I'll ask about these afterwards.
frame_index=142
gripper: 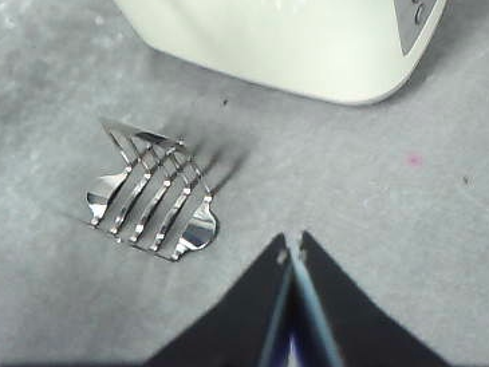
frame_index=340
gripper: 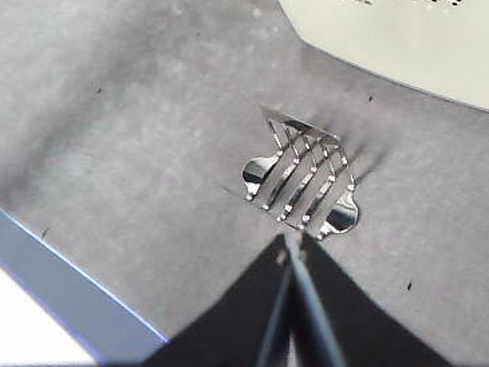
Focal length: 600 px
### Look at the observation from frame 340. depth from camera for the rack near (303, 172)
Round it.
~0.50m

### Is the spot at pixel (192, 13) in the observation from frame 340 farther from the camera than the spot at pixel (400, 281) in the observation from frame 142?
Yep

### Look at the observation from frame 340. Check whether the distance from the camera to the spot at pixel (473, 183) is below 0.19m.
Nope

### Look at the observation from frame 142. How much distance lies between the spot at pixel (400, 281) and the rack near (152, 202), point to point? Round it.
~0.19m

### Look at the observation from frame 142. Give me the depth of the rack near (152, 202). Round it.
~0.46m

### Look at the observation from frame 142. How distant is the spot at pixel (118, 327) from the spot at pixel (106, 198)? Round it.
~0.10m

